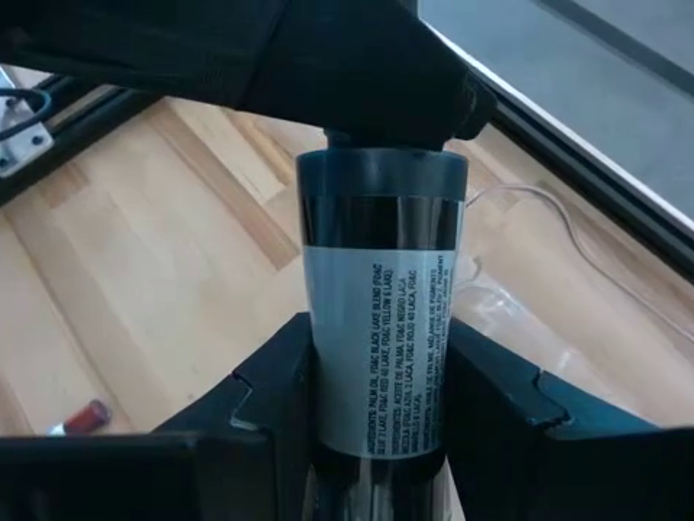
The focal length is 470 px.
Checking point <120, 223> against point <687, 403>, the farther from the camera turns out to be point <120, 223>.
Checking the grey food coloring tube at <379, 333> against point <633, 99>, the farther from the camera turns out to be point <633, 99>.
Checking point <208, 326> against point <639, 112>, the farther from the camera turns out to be point <639, 112>.
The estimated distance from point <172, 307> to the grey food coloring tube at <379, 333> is 11.5 inches.
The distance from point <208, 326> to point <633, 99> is 59.4 inches.
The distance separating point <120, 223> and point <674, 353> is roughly 16.1 inches.
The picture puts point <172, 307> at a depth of 13.5 inches.
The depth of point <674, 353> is 12.2 inches.
